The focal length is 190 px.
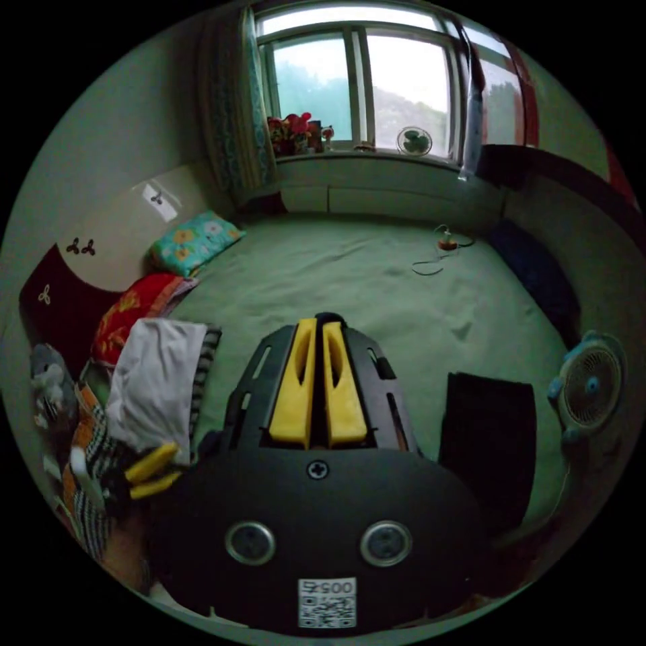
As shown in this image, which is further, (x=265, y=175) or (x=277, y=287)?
(x=265, y=175)

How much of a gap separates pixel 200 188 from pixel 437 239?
5.892 ft

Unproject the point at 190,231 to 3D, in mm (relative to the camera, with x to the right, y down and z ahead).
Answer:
(-836, -598, 915)

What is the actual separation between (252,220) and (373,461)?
1.82 meters

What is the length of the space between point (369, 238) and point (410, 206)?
0.58 m

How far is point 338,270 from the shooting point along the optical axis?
0.82 meters

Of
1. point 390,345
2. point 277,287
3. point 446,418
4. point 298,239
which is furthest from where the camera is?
point 298,239

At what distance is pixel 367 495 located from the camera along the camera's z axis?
0.04 m

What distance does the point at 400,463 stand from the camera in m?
0.05

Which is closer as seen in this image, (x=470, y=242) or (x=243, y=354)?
(x=243, y=354)

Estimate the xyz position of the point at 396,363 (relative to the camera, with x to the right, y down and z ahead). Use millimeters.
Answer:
(197, 98, 495)

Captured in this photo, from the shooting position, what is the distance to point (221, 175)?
3.752 ft

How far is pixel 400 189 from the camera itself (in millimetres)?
1119

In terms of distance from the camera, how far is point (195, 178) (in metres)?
0.99

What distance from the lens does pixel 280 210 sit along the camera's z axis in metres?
1.45

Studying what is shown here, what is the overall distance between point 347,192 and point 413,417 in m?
1.52

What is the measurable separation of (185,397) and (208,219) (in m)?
1.20

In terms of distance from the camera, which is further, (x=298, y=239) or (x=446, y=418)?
(x=298, y=239)

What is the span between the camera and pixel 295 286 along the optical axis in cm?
75.0

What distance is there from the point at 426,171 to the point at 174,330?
1706 mm

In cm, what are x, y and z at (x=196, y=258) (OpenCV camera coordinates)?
(-73.6, -39.5, 89.3)

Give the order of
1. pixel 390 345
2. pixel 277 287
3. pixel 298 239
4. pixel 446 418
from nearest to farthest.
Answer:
pixel 446 418 < pixel 390 345 < pixel 277 287 < pixel 298 239

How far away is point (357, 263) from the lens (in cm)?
85.5
